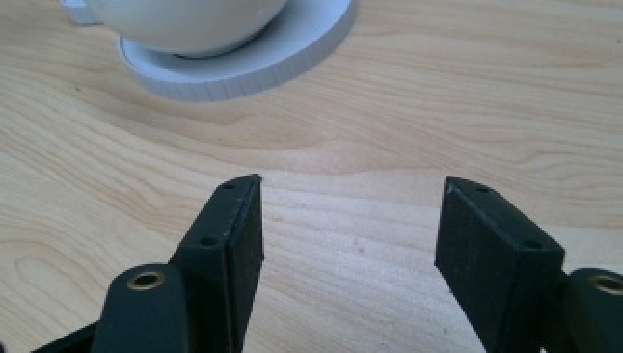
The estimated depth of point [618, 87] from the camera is 206mm.
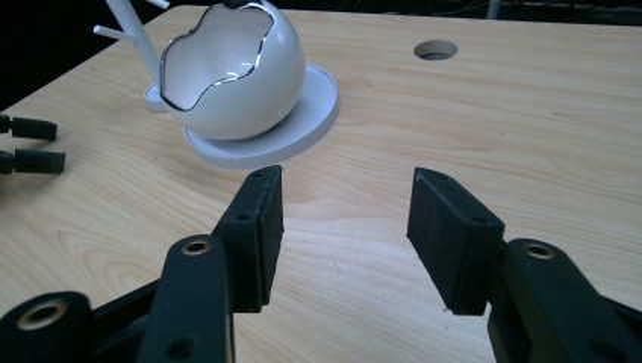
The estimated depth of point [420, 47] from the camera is 406mm.
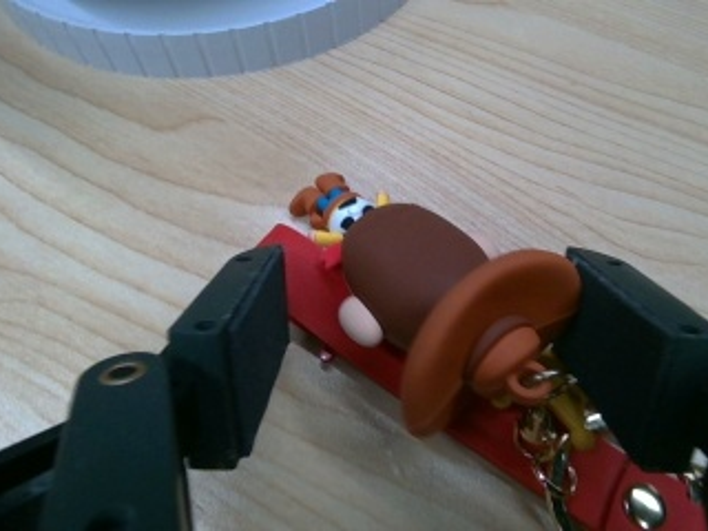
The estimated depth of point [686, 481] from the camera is 83mm.
